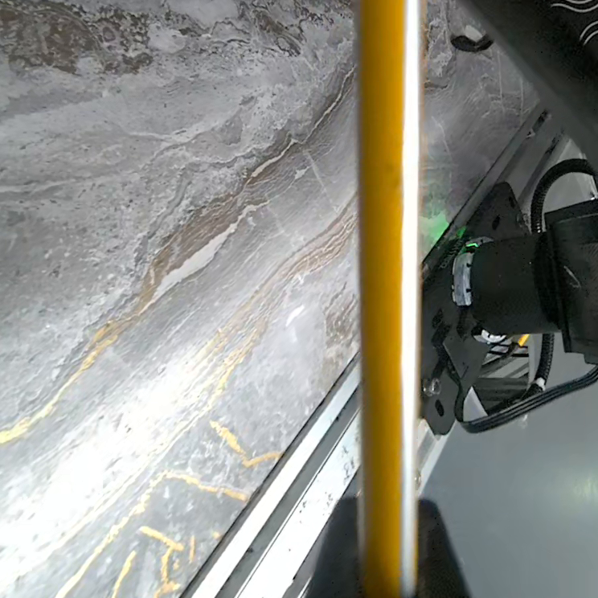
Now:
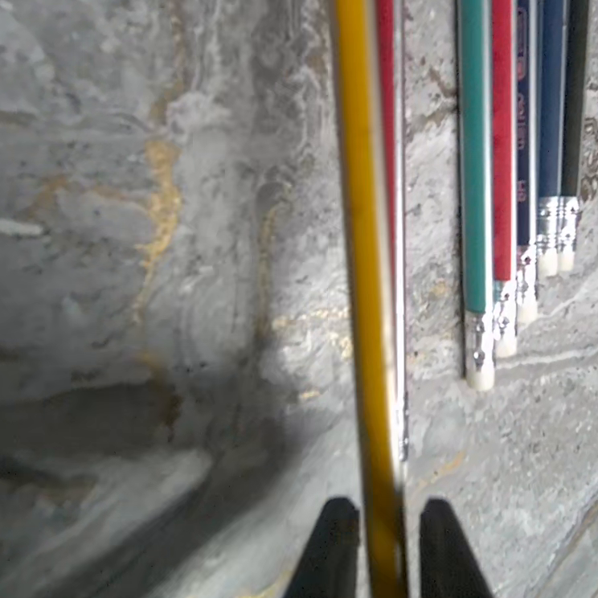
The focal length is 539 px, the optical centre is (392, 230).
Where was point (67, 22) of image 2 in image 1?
out of view
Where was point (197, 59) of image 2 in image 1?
out of view
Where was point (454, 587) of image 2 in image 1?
on the gripper
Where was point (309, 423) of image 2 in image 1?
out of view
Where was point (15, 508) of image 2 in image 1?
out of view
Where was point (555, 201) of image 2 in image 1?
out of view
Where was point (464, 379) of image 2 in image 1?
out of view
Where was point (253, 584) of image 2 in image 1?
out of view
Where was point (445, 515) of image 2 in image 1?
on the gripper
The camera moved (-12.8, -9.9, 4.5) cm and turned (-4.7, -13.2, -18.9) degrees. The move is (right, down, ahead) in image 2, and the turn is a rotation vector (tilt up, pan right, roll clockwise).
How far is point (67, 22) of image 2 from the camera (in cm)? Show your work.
Match in image 1: out of view, so can't triangulate
Depth ≈ 7.6 cm
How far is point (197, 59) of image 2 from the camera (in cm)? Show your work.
Match in image 1: out of view, so can't triangulate
Depth ≈ 8.7 cm
